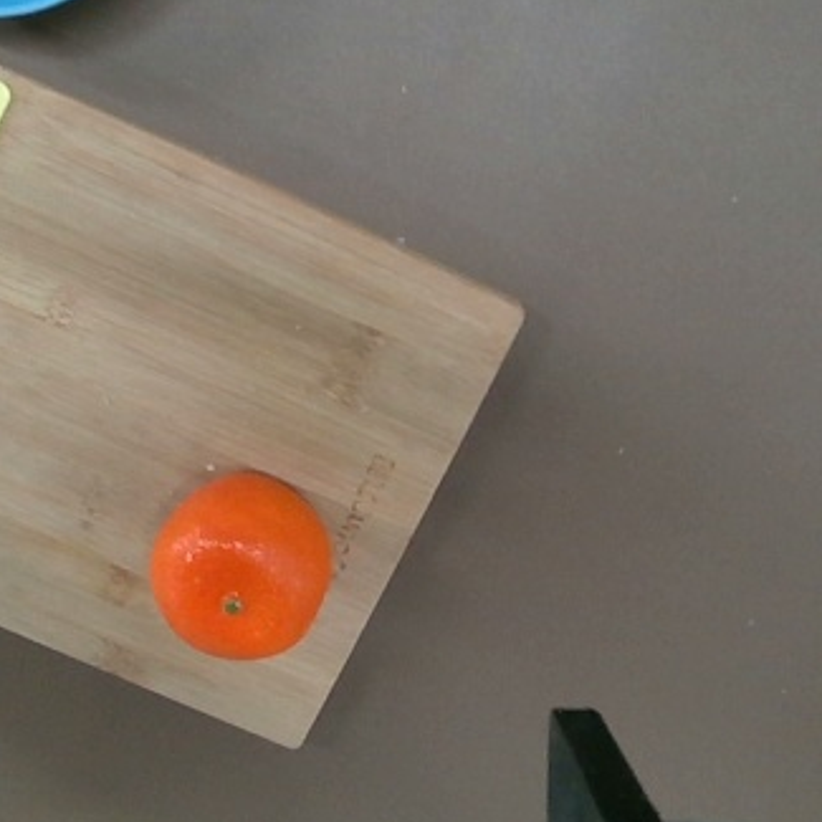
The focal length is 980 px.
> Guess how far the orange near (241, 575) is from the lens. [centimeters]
38.2 cm
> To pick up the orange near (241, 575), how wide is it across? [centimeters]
7.3 cm
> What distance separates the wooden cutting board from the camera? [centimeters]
41.7 cm
